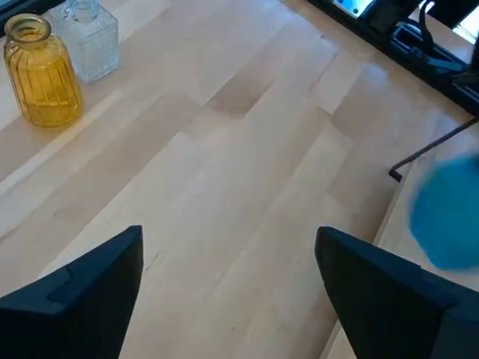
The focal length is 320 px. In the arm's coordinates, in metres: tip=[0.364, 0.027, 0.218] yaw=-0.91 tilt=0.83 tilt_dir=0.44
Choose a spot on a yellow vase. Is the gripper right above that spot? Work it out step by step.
Yellow vase: pixel (35, 53)
Where the gripper would land: (154, 305)
Offset right in the image: about -0.128 m
Offset up in the image: about 0.195 m
Image right, in the arm's axes = (cos(yaw), sin(yaw)) = (cos(-0.91), sin(-0.91)) = (0.614, -0.790)
Image up, in the arm's axes = (-sin(yaw), cos(yaw)) = (0.790, 0.614)
Move = offset right * image right + offset up * image up = -0.128 * (0.614, -0.790) + 0.195 * (0.790, 0.614) = (0.075, 0.221) m
Target = tip + move = (0.364, 0.027) + (0.075, 0.221) = (0.439, 0.248) m
Length of the move = sqrt(0.075^2 + 0.221^2) = 0.233 m
Lined up (within 0.02 m)? 0.233 >= 0.02, so no
